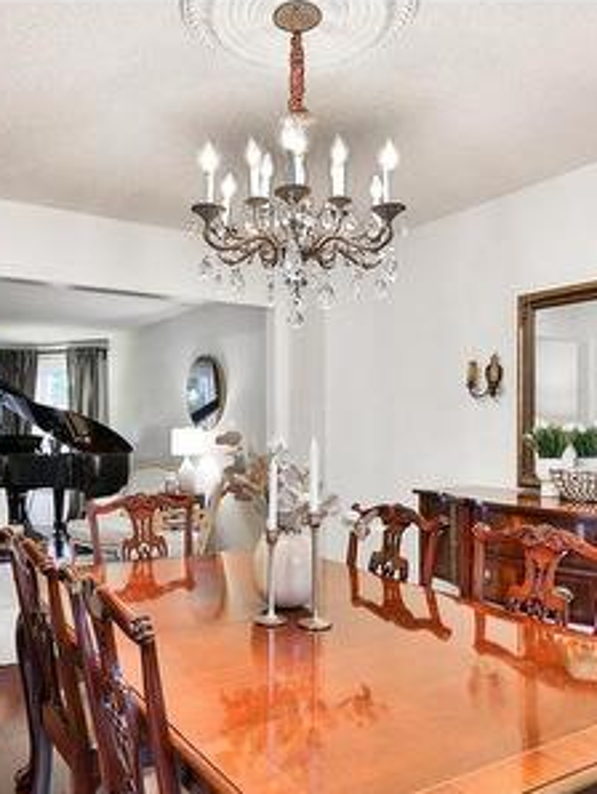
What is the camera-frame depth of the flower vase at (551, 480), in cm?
293.0
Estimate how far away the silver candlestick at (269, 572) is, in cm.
182.9
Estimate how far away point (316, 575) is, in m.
1.805
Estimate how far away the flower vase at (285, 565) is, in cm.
190.6
